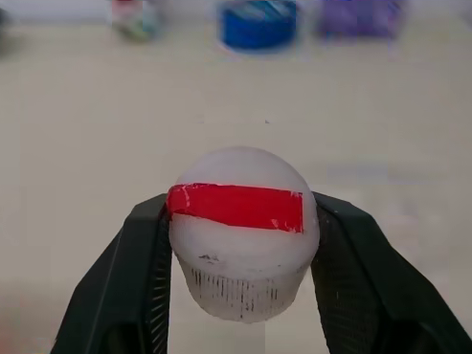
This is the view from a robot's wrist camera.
In reality, the red-and-white cap is 31 millimeters wide.
The red-and-white cap has a depth from the camera of 74 millimeters.
